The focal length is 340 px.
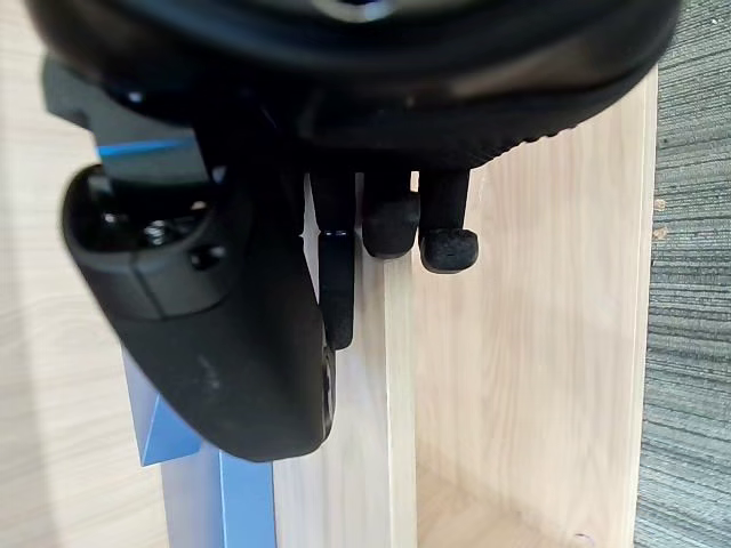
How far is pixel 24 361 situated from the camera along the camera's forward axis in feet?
1.016

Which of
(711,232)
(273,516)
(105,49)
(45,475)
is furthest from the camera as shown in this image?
(711,232)

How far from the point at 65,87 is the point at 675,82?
58.3cm

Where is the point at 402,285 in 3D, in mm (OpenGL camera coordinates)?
(11, -3, -124)

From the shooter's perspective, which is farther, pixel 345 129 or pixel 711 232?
pixel 711 232

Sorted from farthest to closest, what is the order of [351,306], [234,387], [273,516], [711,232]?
[711,232] > [273,516] > [351,306] > [234,387]

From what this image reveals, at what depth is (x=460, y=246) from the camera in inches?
4.43

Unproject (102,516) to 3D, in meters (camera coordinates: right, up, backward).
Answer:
(-0.273, -0.244, -0.348)

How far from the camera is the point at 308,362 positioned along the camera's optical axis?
7.4cm

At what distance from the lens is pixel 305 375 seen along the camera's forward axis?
0.238 feet

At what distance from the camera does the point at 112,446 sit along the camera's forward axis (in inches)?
13.90

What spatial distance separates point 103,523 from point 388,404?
41.3 cm

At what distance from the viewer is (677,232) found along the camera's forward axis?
1.357ft

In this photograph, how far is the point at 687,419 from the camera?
42.1 cm

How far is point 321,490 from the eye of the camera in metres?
0.171

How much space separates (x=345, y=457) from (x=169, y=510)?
0.337 m

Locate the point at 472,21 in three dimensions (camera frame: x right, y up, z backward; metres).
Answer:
(0.012, 0.031, -0.042)

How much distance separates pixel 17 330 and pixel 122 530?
231 mm

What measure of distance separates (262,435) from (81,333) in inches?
14.61

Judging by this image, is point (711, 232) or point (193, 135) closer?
point (193, 135)

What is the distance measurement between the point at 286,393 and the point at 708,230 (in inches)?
20.77

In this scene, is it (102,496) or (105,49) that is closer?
(105,49)

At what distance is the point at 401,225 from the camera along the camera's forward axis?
107 millimetres
